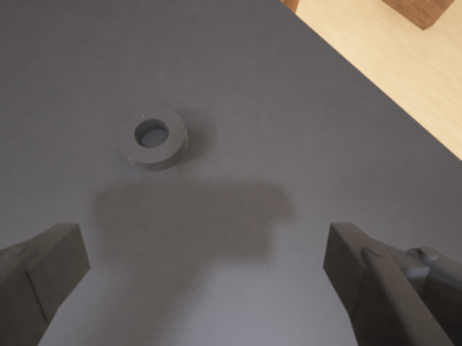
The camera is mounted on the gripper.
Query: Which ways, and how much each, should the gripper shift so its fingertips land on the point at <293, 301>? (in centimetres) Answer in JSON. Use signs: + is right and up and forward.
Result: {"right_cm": 6.0, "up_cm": -9.9, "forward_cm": 5.8}
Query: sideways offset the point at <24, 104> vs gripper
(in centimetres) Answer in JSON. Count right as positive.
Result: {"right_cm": -20.8}
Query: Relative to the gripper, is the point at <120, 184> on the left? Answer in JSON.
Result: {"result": true}
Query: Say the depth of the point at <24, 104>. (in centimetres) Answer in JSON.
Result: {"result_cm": 23.9}
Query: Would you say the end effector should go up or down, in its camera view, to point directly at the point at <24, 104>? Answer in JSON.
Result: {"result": "up"}
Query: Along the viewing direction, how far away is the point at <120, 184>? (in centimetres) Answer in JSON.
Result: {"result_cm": 21.0}
